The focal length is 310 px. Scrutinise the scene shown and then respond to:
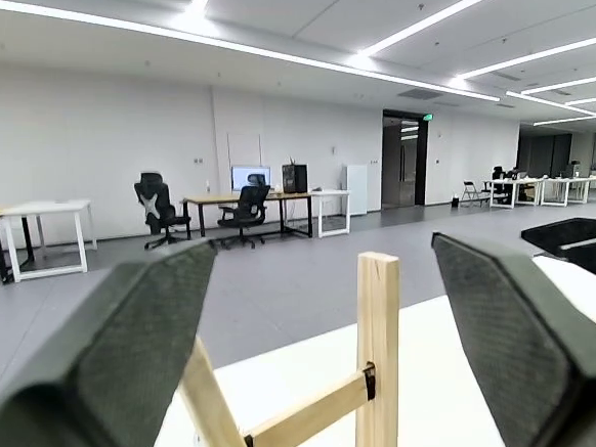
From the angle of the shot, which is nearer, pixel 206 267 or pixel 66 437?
pixel 66 437

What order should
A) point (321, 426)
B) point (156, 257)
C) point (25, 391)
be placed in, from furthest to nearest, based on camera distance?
1. point (321, 426)
2. point (156, 257)
3. point (25, 391)

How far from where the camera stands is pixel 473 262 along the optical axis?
74 millimetres

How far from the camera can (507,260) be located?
0.07 meters

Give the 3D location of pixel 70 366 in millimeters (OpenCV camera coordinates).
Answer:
(-28, 18, 39)

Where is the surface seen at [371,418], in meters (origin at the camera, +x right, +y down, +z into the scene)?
(0.055, 0.149, 0.230)

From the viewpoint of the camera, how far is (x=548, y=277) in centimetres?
6.2

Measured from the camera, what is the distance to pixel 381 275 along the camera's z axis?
0.710ft

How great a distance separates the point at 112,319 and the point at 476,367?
3.11 inches

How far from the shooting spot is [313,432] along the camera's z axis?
200 mm

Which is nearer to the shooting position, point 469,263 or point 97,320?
point 97,320

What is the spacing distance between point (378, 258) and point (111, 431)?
0.20 meters

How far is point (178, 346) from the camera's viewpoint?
0.07 metres

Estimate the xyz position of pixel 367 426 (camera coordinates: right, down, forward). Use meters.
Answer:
(0.053, 0.157, 0.234)

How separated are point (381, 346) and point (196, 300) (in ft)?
0.59

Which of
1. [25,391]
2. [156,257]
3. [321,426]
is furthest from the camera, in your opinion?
[321,426]

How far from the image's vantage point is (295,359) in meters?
0.49

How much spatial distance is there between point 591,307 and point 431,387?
439 millimetres

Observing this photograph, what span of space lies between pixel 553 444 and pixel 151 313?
75mm

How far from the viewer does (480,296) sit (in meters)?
0.07

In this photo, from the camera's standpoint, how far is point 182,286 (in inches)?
2.75

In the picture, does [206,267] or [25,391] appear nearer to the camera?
[25,391]
